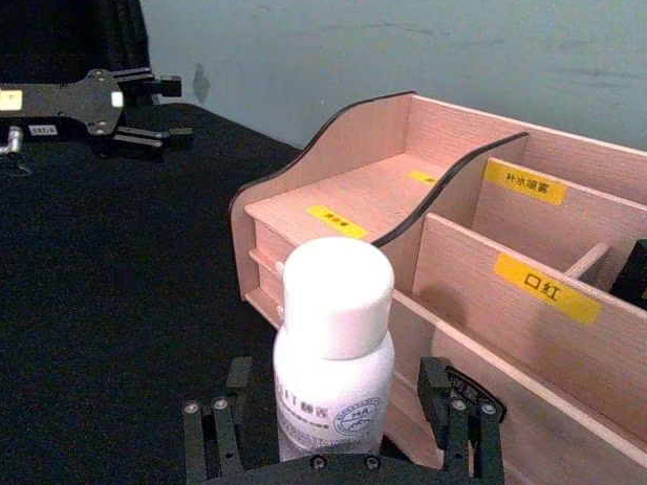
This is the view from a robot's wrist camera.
Q: Is the spot at (19, 252) or is the spot at (639, 98) the farther one from the camera?
A: the spot at (19, 252)
Q: Guess how far the spot at (615, 345) is from the lens. I need it in centimetres.
A: 18.4 cm
Q: I'm wondering how far the spot at (639, 98) is from the spot at (19, 252). I need it in centimetres.
A: 54.0 cm
Q: What is the distance between the spot at (615, 345) and the spot at (307, 445), measured point to point (centimetres)?
A: 14.2 cm
Q: Tell me the distance between the camera and the spot at (391, 191). I need it in centimetres.
A: 31.8 cm
Q: What distance separates the spot at (307, 445) from the camera (centimetres)?
A: 15.2 cm
